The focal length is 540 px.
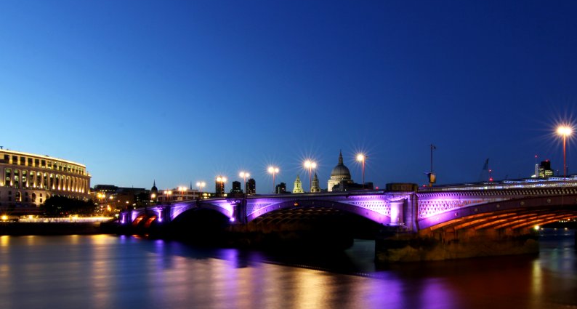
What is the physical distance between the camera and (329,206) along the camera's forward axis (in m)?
50.4

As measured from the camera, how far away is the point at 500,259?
45.4m

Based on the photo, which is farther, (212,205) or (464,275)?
(212,205)

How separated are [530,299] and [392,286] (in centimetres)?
738

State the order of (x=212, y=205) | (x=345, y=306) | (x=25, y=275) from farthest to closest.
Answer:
(x=212, y=205) > (x=25, y=275) > (x=345, y=306)

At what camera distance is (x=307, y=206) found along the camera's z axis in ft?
175

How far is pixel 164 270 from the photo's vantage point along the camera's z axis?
42662mm

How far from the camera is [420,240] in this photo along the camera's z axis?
1666 inches

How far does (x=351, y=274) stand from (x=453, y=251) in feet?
36.7

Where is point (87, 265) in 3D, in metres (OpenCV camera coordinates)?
(-16.95, 9.39, 45.75)

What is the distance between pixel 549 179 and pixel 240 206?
39.6m

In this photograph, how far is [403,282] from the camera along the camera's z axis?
32.9 m

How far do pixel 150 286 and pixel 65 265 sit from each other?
51.8ft

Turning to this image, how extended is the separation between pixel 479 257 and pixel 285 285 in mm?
21037

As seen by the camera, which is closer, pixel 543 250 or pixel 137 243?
pixel 543 250

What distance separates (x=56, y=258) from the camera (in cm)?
5204

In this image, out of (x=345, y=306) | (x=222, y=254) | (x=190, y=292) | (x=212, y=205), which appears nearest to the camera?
(x=345, y=306)

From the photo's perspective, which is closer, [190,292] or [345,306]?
[345,306]

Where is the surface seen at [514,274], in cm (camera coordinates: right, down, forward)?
(1551, 824, 3714)

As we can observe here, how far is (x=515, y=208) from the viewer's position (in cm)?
3501

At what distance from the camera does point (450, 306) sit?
25.6 m

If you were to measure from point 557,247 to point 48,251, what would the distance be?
59959mm

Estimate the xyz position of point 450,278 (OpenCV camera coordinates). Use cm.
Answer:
(1033, 791, 3438)
